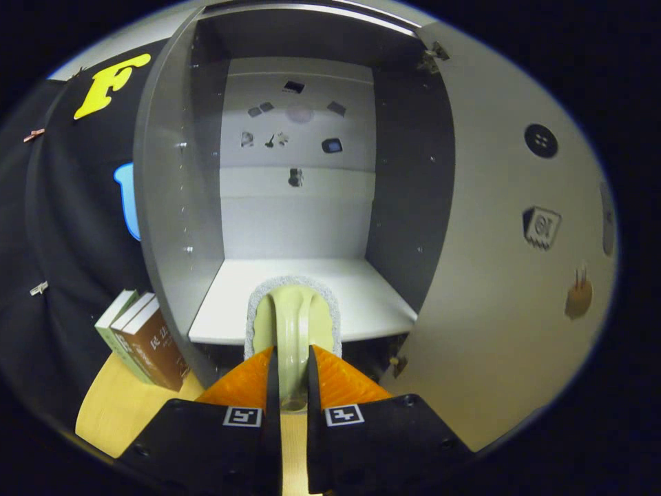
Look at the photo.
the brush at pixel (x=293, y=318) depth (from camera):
14.2cm.
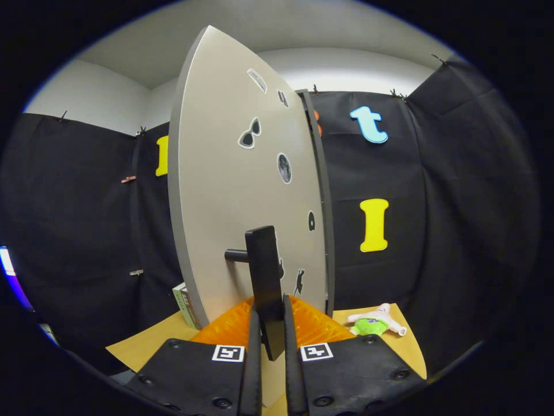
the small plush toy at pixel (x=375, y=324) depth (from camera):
46.5cm.
